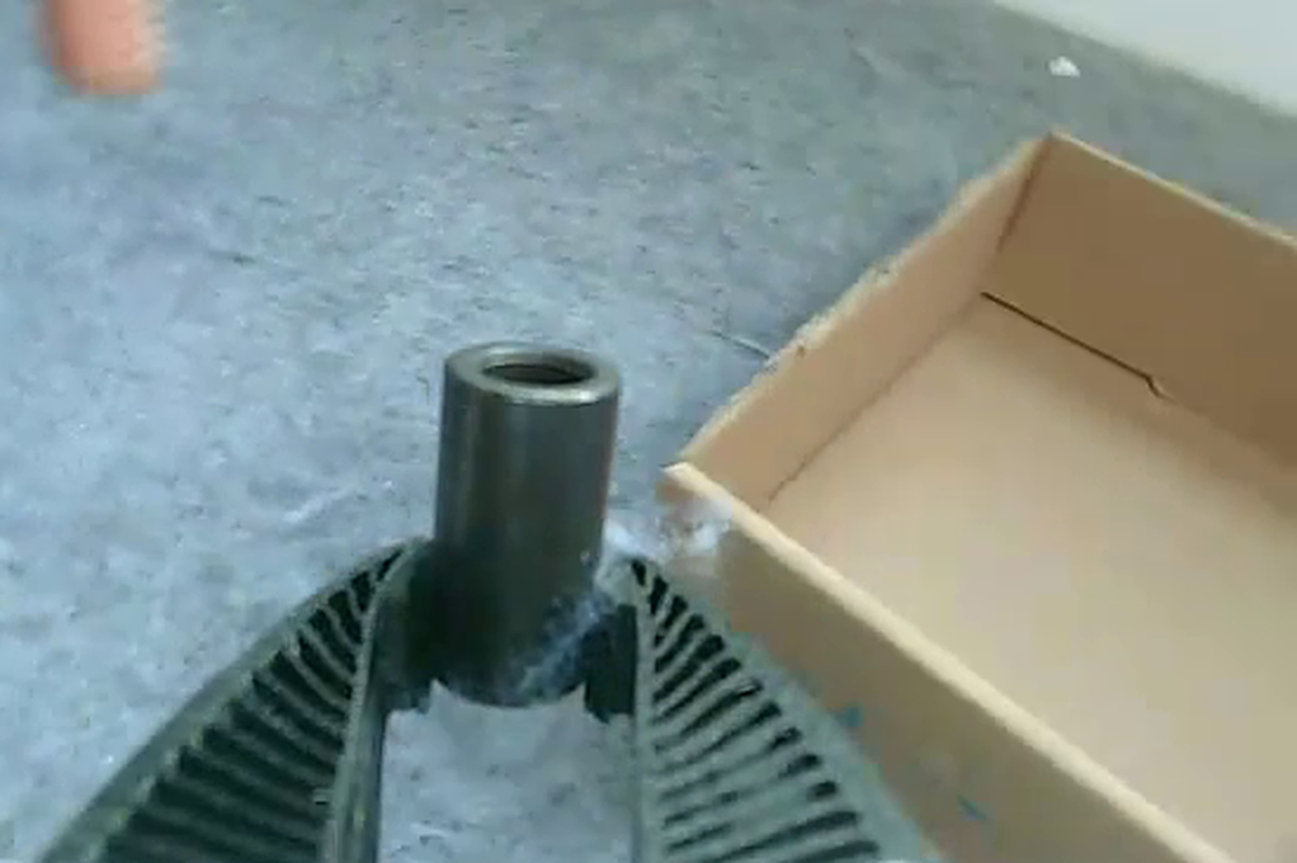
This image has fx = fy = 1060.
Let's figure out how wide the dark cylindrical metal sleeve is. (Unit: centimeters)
1.8
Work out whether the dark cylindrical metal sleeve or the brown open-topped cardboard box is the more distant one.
brown open-topped cardboard box
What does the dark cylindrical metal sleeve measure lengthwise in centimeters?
3.9
